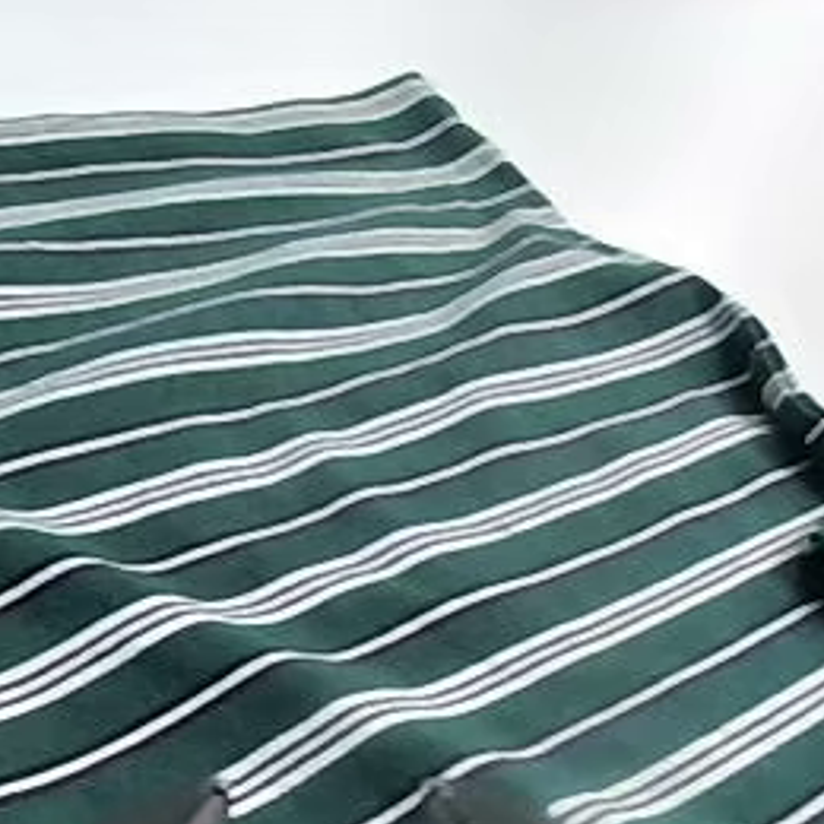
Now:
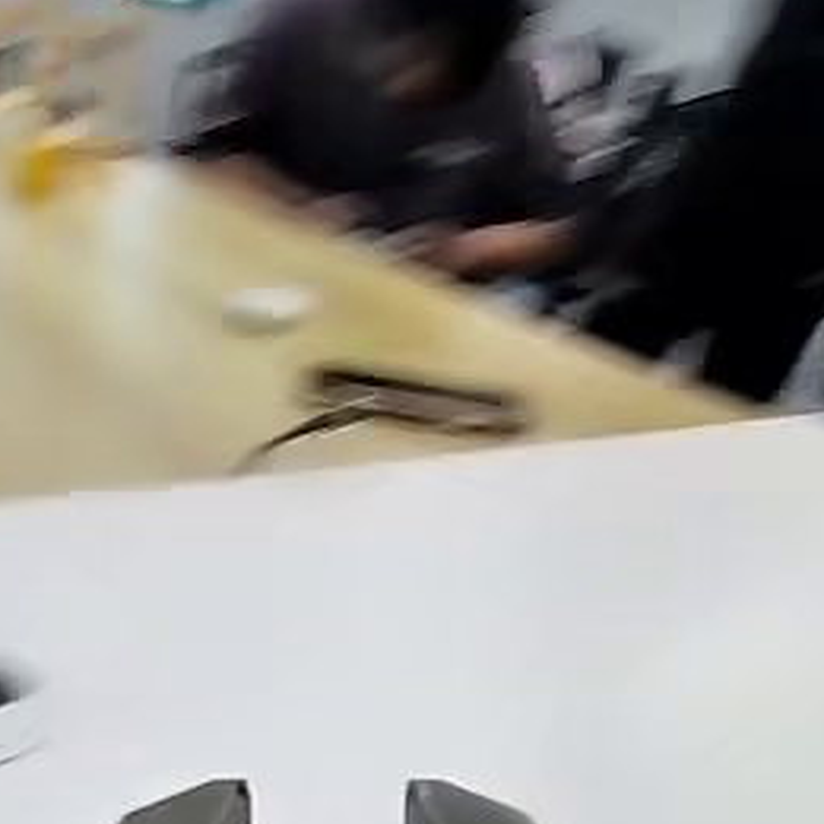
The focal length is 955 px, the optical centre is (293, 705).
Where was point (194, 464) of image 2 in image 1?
out of view
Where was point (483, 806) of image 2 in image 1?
on the gripper
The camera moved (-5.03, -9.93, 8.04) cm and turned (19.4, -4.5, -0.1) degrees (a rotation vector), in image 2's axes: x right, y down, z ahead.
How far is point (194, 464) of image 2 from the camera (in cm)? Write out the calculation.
In image 1: out of view, so can't triangulate
Depth by eye ~ 45.4 cm
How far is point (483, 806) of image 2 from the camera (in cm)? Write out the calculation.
In image 1: it moves with the camera, so can't triangulate
Depth by eye ~ 8.3 cm
